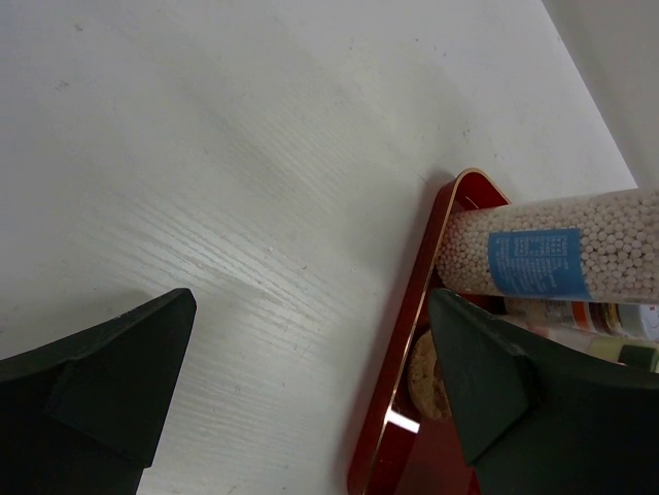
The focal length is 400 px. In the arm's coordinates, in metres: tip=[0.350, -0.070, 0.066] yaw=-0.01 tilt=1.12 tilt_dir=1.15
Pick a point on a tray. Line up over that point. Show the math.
Tray: at (408, 454)
Where the gripper would land: (240, 296)
Error right in the image ≈ 0.119 m
Error up in the image ≈ -0.102 m
Image right, in the arm's axes = (cos(yaw), sin(yaw)) = (cos(-0.01), sin(-0.01)) = (1.000, -0.010)
Image up, in the arm's axes = (-sin(yaw), cos(yaw)) = (0.010, 1.000)
Move = error right × image right + error up × image up = 0.119 × (1.000, -0.010) + (-0.102) × (0.010, 1.000) = (0.118, -0.103) m
New position = tip + move = (0.350, -0.070) + (0.118, -0.103) = (0.468, -0.173) m
Distance to move = √(0.118² + (-0.103)²) = 0.157 m
Lined up to begin with (within 0.02 m)? 0.157 ≥ 0.02, so no
